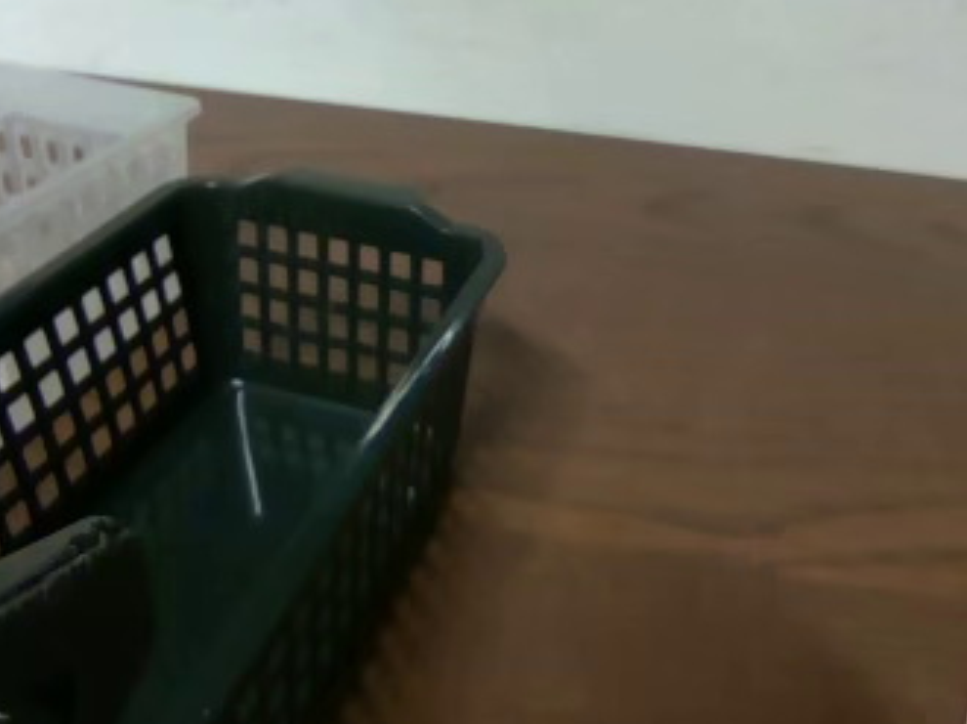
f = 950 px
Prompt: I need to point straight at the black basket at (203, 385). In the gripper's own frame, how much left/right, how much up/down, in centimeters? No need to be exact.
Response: left 15 and down 12

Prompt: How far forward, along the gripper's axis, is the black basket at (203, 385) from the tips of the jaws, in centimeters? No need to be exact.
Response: 24

